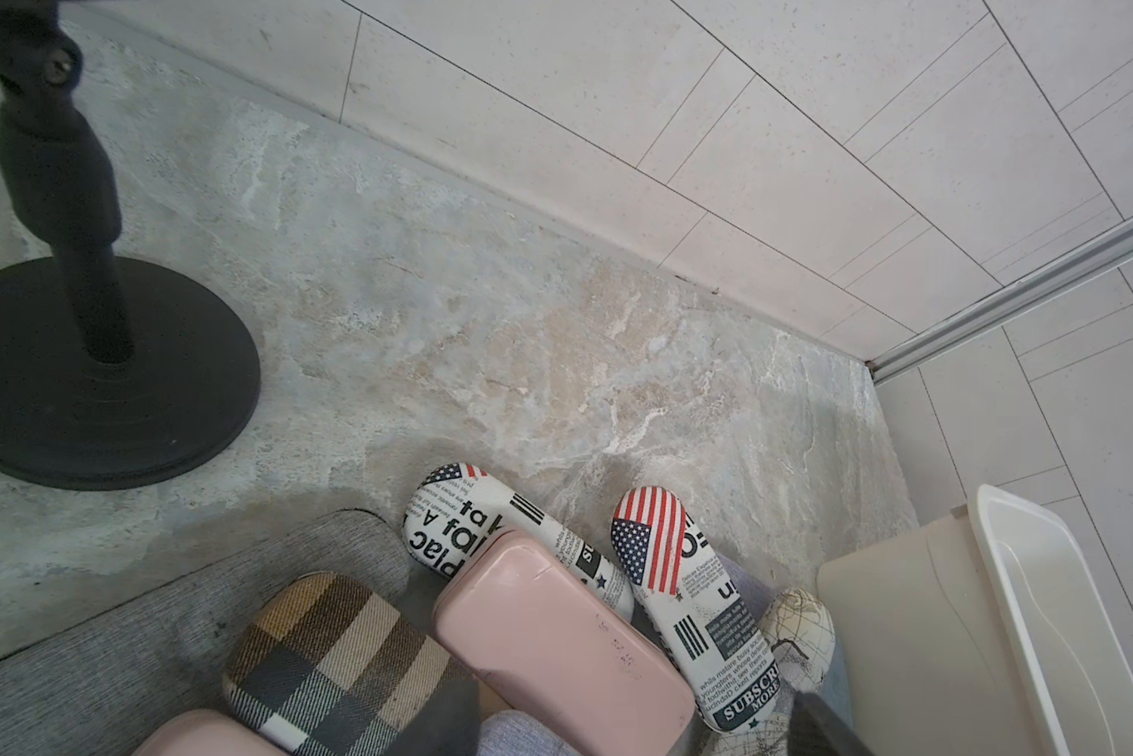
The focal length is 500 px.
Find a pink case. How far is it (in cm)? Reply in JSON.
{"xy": [525, 625], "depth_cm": 27.2}
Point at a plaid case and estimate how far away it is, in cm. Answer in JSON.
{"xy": [334, 673], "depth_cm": 20.7}
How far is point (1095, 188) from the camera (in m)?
0.540
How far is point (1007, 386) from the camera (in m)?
0.678
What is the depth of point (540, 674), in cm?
27.3
